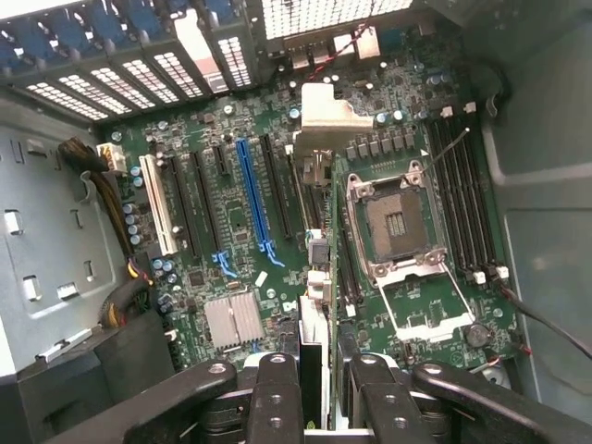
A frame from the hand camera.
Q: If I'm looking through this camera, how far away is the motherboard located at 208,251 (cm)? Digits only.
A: 32.1
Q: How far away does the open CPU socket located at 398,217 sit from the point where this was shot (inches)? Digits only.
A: 12.6
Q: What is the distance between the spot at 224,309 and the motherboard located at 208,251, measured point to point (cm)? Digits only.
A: 5.3
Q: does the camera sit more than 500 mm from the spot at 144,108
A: no
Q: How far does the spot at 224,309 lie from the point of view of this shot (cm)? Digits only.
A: 31.4
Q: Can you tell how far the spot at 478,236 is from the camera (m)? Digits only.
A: 0.320
